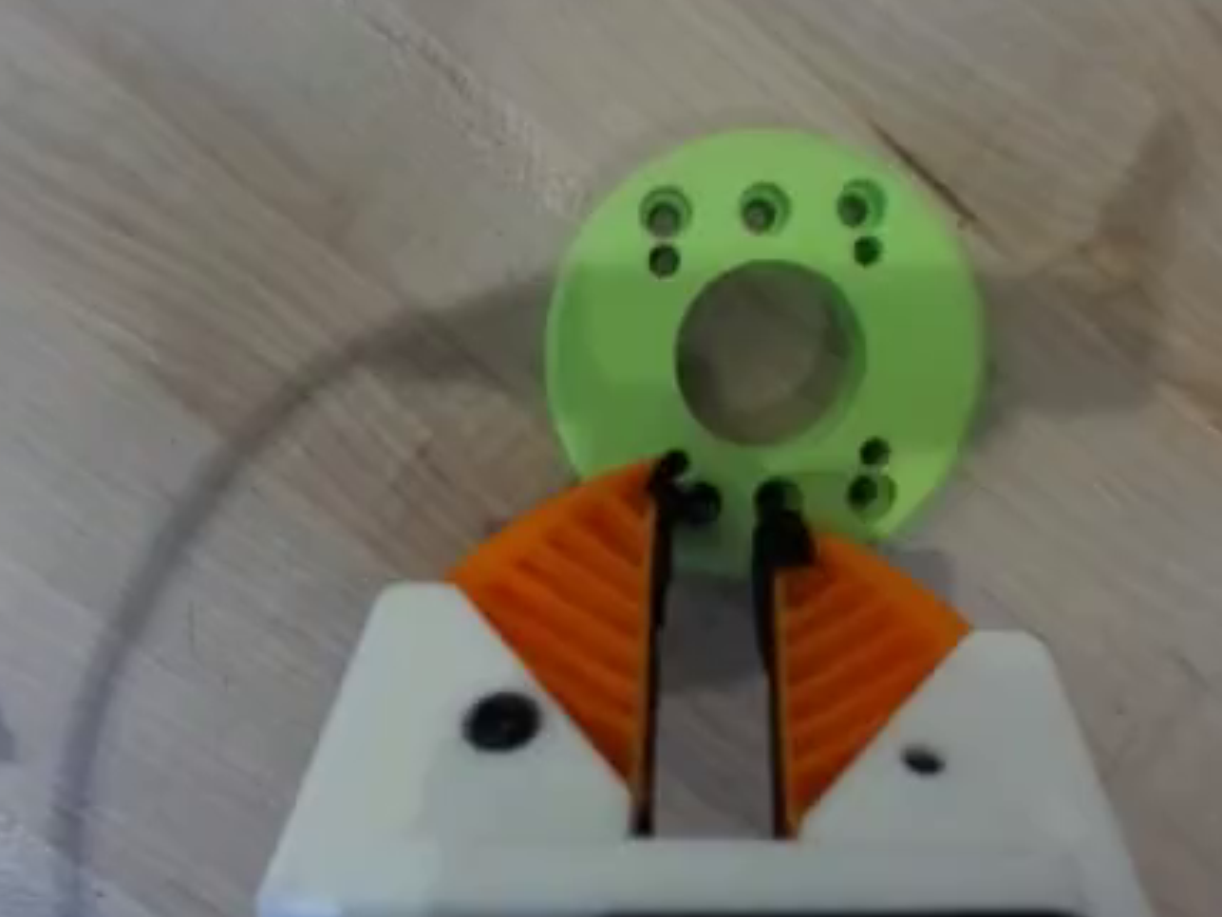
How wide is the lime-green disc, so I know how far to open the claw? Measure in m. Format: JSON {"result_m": 0.088}
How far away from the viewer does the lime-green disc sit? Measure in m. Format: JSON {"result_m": 0.207}
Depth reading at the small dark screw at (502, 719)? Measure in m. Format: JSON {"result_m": 0.122}
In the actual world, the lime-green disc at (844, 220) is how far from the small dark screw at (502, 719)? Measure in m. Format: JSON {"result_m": 0.127}
